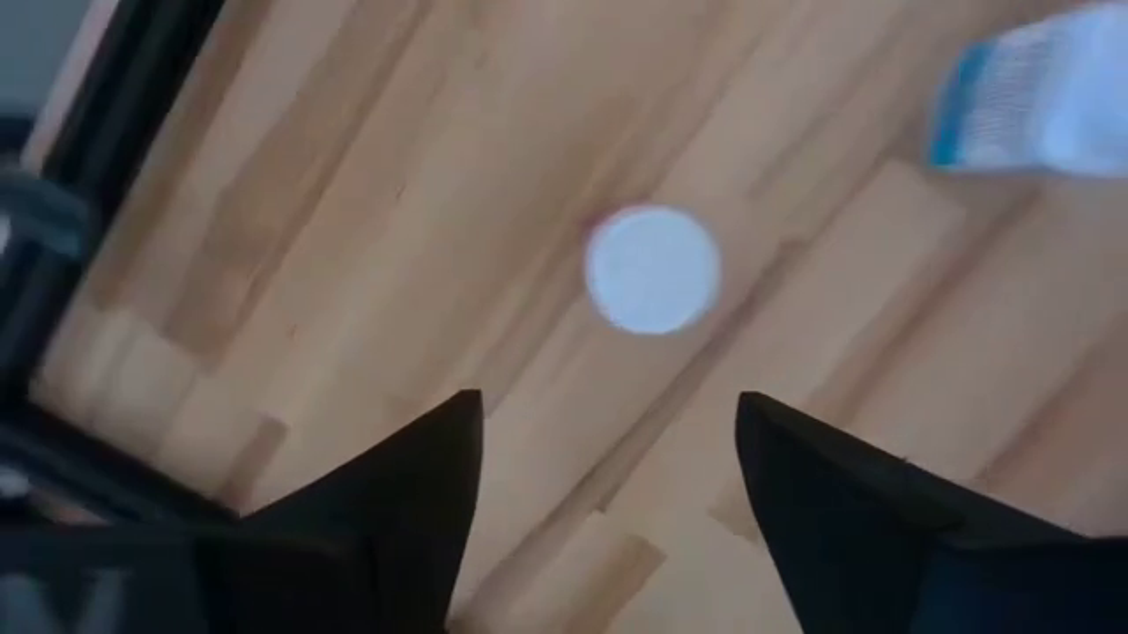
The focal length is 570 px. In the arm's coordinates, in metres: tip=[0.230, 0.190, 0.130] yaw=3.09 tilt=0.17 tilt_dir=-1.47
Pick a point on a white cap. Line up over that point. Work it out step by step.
White cap: pixel (653, 265)
Where the gripper would land: (600, 307)
Gap right in the picture ≈ 0.013 m
Gap up in the picture ≈ 0.025 m
Picture right, in the arm's axes = (cos(yaw), sin(yaw)) = (cos(3.09), sin(3.09)) = (-0.999, 0.052)
Picture up, in the arm's axes = (-sin(yaw), cos(yaw)) = (-0.052, -0.999)
Move = gap right × picture right + gap up × picture up = 0.013 × (-0.999, 0.052) + 0.025 × (-0.052, -0.999) = (-0.014, -0.024) m
Target = tip + move = (0.230, 0.190) + (-0.014, -0.024) = (0.216, 0.166) m
Length of the move = √((-0.014)² + (-0.024)²) = 0.028 m
Lined up before moving (within 0.02 m)? 0.028 ≥ 0.02, so no
